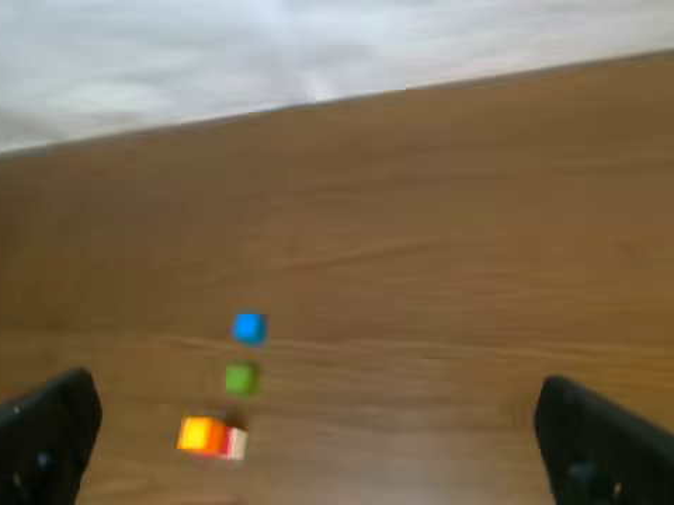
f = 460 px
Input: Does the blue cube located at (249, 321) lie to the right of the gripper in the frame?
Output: No
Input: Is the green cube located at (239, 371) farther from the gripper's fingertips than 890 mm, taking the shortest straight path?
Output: No
